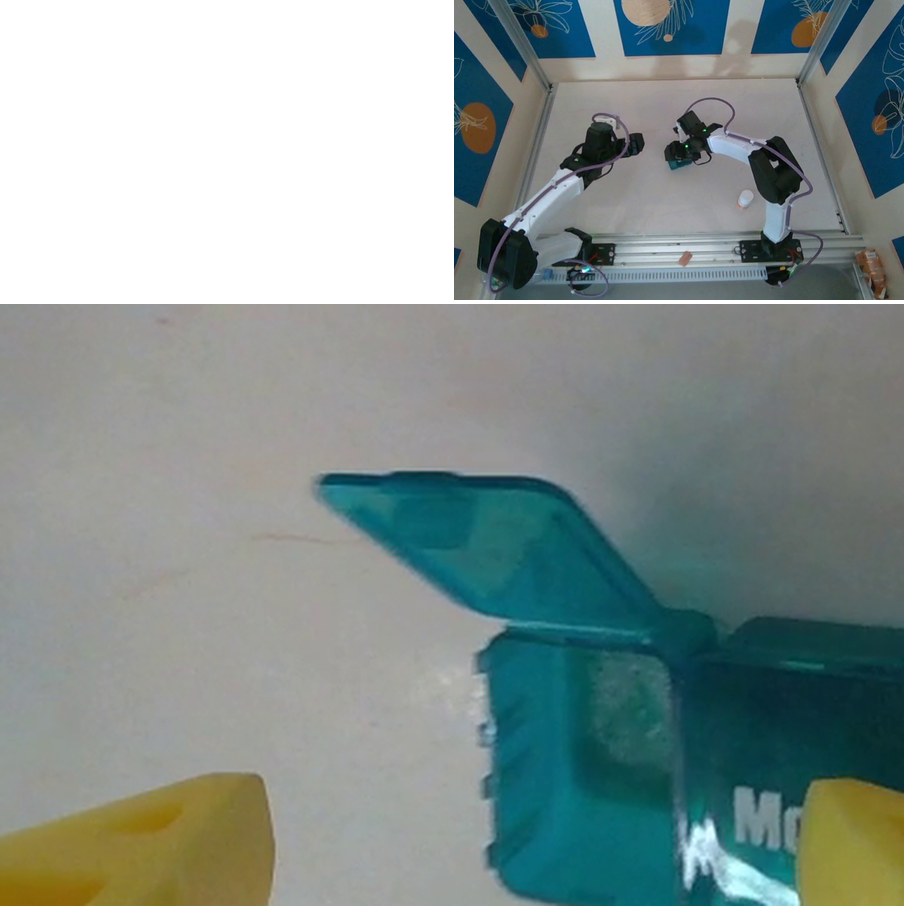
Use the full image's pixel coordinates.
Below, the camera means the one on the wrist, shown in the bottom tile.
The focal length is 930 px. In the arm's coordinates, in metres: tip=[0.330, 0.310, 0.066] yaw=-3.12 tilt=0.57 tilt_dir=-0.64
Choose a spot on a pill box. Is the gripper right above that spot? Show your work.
Pill box: at (810, 749)
Going straight down, the gripper lands at: (627, 734)
Gap right in the image ≈ 0.023 m
Gap up in the image ≈ 0.004 m
Image right, in the arm's axes = (cos(yaw), sin(yaw)) = (cos(-3.12), sin(-3.12)) = (-1.000, -0.022)
Image up, in the arm's axes = (-sin(yaw), cos(yaw)) = (0.022, -1.000)
Move = gap right * image right + gap up * image up = 0.023 * (-1.000, -0.022) + 0.004 * (0.022, -1.000) = (-0.023, -0.005) m
New position = tip + move = (0.330, 0.310) + (-0.023, -0.005) = (0.307, 0.305) m
Distance to move = sqrt((-0.023)^2 + (-0.005)^2) = 0.024 m
Lined up (within 0.02 m)? 0.024 >= 0.02, so no
